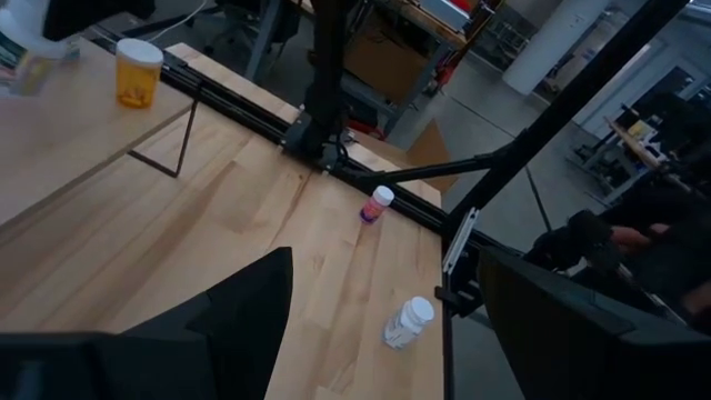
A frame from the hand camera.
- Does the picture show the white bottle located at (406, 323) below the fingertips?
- Yes.
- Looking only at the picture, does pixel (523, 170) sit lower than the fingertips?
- No.
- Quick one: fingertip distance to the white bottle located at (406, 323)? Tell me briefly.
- 44.8 cm away.
